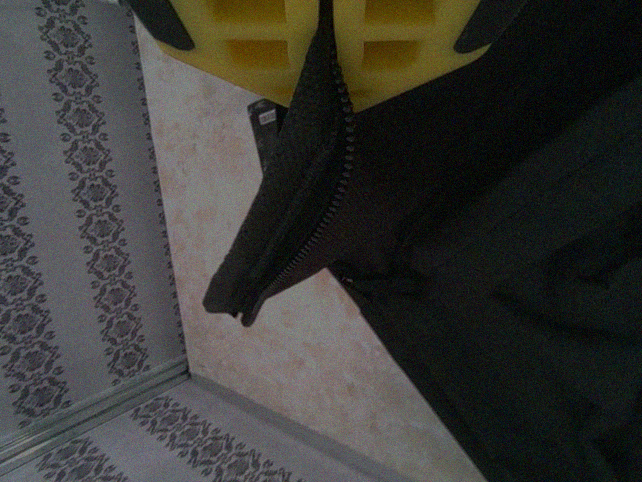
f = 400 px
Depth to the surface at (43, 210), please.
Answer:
Looks like 59 cm.
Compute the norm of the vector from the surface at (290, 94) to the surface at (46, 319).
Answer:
Just about 69 cm.
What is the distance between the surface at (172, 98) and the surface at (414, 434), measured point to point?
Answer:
About 55 cm.
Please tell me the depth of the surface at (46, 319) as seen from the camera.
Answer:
About 60 cm.
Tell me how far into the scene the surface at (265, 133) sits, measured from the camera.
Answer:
The camera is 44 cm from the surface at (265, 133).
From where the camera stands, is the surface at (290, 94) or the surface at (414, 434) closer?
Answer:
The surface at (290, 94).
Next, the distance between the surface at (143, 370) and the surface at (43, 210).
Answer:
33 cm
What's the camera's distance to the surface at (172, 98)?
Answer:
58 cm from the camera.
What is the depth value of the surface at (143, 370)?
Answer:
That's 72 cm.
